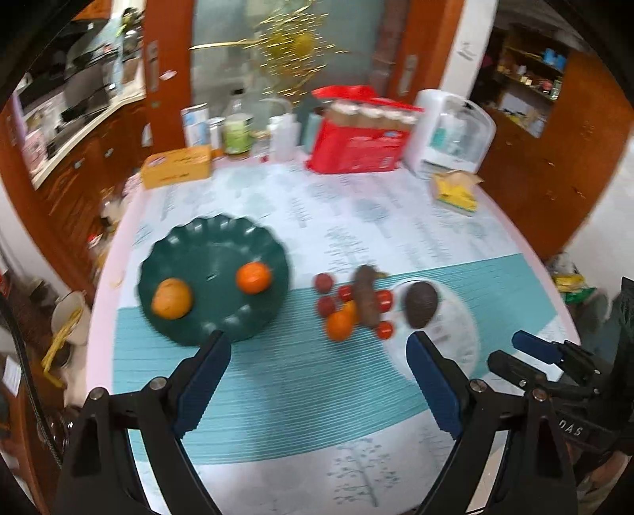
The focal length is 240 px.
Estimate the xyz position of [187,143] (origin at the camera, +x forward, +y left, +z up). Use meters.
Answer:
(0.549, 0.360, 0.351)

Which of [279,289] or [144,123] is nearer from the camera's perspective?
[279,289]

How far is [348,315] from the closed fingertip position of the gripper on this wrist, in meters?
0.188

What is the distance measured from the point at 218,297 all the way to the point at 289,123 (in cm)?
45.6

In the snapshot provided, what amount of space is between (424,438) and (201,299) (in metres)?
0.369

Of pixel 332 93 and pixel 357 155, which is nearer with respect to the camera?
pixel 332 93

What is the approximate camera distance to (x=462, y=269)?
0.454m

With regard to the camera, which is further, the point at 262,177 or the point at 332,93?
the point at 262,177

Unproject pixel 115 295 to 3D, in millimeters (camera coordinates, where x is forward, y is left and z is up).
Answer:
(298, 327, -43)

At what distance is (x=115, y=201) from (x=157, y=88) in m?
1.171

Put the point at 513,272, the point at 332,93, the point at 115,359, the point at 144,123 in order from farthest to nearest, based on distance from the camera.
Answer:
the point at 144,123 > the point at 513,272 > the point at 332,93 > the point at 115,359

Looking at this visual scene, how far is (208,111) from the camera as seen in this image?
0.524 meters

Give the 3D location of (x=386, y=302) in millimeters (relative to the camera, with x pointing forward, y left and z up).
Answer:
(349, -105, -49)

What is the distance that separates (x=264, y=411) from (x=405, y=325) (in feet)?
0.783

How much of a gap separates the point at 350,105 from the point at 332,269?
1.205 feet

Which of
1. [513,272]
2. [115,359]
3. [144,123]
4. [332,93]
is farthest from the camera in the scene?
[144,123]

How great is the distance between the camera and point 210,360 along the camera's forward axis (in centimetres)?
8.9

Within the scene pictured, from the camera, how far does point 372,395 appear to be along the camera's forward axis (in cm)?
28.1

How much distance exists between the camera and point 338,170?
587 mm

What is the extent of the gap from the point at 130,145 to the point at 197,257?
1.989 m

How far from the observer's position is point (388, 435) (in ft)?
0.811

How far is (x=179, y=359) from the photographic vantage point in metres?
0.267

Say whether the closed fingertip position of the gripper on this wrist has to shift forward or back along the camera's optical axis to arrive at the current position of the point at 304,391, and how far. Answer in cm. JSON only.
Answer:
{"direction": "forward", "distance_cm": 14.3}

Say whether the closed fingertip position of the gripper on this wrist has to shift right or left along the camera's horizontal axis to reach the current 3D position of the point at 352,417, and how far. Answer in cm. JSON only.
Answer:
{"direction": "right", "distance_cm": 4.6}

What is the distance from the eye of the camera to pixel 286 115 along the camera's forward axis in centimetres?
52.1

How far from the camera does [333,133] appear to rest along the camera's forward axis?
18.91 inches

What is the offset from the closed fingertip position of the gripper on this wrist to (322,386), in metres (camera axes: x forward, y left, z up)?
(0.151, -0.009, -0.112)
